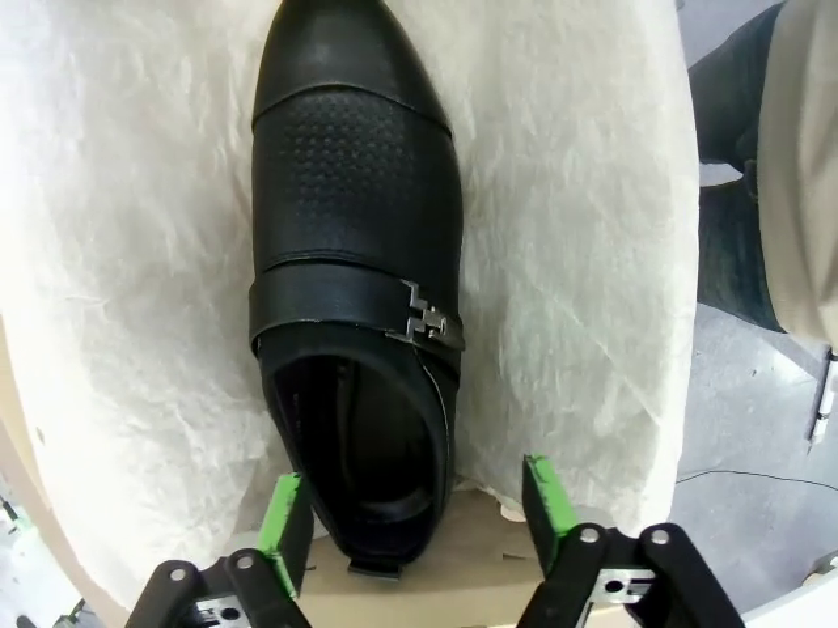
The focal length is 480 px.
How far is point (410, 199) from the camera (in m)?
0.187
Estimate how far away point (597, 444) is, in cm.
16.6
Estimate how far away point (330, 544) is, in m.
0.239
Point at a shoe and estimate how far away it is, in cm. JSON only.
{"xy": [354, 262], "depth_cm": 17.3}
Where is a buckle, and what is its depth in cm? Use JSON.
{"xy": [426, 317], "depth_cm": 18.0}
